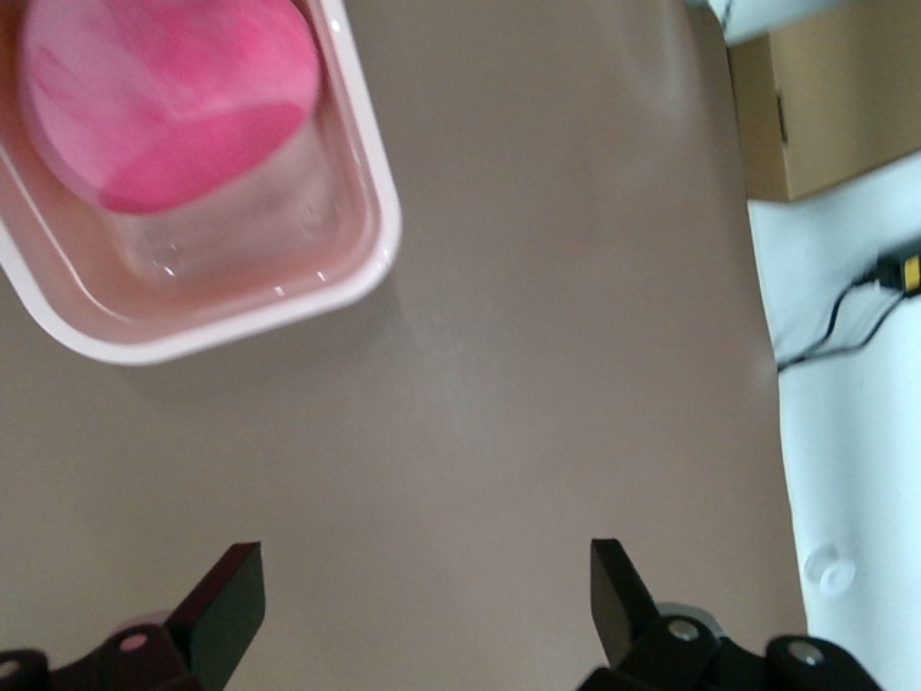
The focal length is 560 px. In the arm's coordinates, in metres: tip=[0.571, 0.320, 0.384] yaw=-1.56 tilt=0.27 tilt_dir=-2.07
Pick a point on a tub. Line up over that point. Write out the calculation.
Tub: at (367, 252)
Spot straight below the gripper: (350, 314)
Gap right in the picture: about 0.008 m
Gap up in the picture: about 0.068 m
Picture right, in the arm's axes = (cos(yaw), sin(yaw)) = (cos(-1.56), sin(-1.56)) = (0.011, -1.000)
Picture up, in the arm's axes = (-sin(yaw), cos(yaw)) = (1.000, 0.011)
Move = gap right * picture right + gap up * picture up = 0.008 * (0.011, -1.000) + 0.068 * (1.000, 0.011) = (0.068, -0.007) m
Goal = tip + move = (0.571, 0.320) + (0.068, -0.007) = (0.639, 0.313) m
Distance to move = sqrt(0.068^2 + (-0.007)^2) = 0.068 m
Lined up before moving (within 0.02 m)? 0.068 >= 0.02, so no
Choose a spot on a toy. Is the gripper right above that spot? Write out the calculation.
Toy: at (174, 87)
Spot straight below the gripper: (350, 314)
Gap right in the picture: about -0.102 m
Gap up in the picture: about 0.171 m
Picture right, in the arm's axes = (cos(yaw), sin(yaw)) = (cos(-1.56), sin(-1.56)) = (0.011, -1.000)
Picture up, in the arm's axes = (-sin(yaw), cos(yaw)) = (1.000, 0.011)
Move = gap right * picture right + gap up * picture up = -0.102 * (0.011, -1.000) + 0.171 * (1.000, 0.011) = (0.170, 0.104) m
Goal = tip + move = (0.571, 0.320) + (0.170, 0.104) = (0.741, 0.424) m
Distance to move = sqrt(0.170^2 + 0.104^2) = 0.199 m
Lined up (within 0.02 m)? 0.199 >= 0.02, so no
